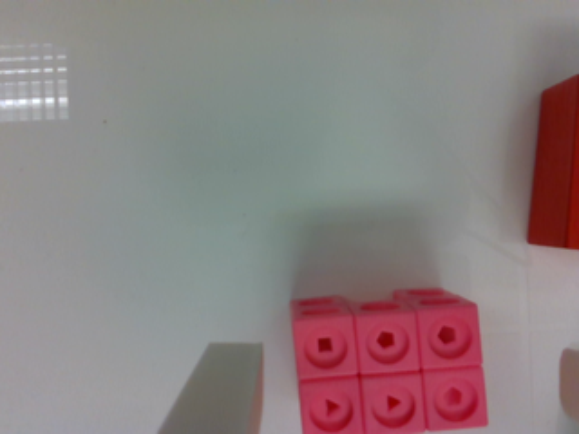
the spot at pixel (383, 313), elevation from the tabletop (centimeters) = 4
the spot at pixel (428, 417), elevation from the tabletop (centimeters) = 4
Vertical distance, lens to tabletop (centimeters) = 21
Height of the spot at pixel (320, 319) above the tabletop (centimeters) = 4
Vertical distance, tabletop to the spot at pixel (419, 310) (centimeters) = 4
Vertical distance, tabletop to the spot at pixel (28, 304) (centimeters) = 0
